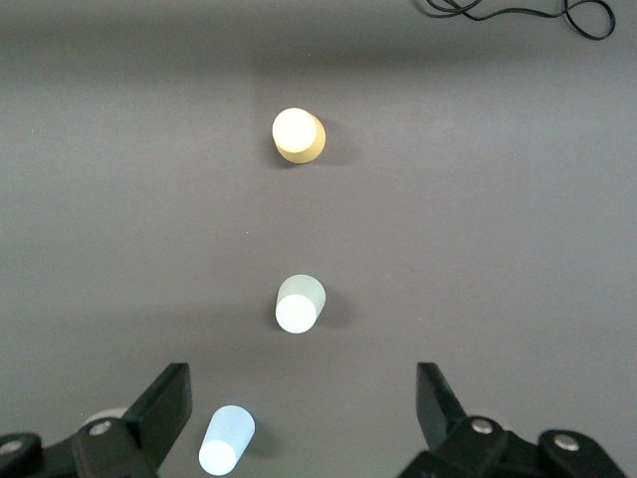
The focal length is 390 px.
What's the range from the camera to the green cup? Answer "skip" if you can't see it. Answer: approximately 520 millimetres
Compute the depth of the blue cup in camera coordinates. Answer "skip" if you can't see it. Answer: approximately 572 millimetres
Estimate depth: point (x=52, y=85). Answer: approximately 585 millimetres
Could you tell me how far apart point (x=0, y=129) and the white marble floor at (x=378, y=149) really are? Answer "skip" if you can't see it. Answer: skip
